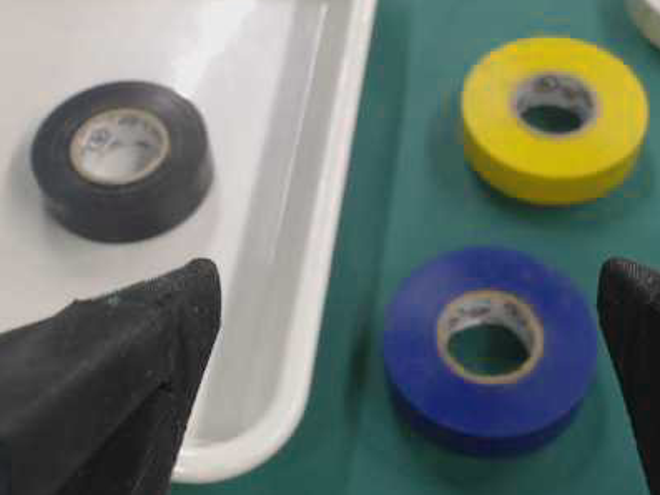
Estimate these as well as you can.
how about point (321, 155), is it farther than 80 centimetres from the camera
Nope.
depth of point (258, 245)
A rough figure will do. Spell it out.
Forty-one centimetres.
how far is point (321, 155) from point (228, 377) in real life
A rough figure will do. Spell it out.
Nine centimetres.
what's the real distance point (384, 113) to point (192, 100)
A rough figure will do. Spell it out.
Eight centimetres.
